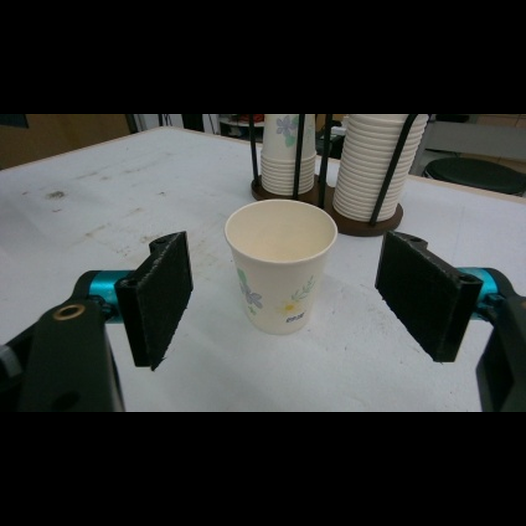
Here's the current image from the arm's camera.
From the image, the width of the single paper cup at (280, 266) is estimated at 5.9 cm.
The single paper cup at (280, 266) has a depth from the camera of 14.7 cm.
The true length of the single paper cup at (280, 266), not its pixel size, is 9.1 cm.
